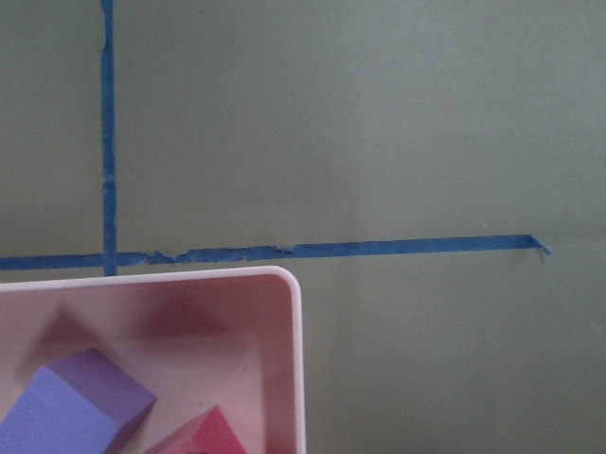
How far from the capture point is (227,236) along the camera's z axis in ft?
1.070

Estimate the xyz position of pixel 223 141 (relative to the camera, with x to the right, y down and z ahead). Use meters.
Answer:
(-0.061, -0.064, 0.332)

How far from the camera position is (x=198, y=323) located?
1.051ft

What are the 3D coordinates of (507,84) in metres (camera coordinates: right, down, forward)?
(0.151, -0.105, 0.324)

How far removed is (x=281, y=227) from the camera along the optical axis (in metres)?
0.325

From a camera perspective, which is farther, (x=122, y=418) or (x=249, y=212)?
(x=249, y=212)

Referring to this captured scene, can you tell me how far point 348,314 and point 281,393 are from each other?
0.244 ft

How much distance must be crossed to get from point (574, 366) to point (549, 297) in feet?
0.167

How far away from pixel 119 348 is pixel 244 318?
0.095m

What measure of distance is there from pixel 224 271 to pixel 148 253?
133mm

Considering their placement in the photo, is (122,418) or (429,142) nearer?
(122,418)

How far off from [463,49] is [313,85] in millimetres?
115

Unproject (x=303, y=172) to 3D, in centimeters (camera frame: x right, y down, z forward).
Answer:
(-0.1, -4.0, 32.7)

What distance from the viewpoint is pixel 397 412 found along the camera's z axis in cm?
31.2

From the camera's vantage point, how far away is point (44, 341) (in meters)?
0.325

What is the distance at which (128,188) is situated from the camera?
0.333 metres

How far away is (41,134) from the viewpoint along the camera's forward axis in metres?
0.339

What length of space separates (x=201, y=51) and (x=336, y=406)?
0.284m

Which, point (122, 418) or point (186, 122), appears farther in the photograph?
point (186, 122)

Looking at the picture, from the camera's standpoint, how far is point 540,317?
0.312 metres

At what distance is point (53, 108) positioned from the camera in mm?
340
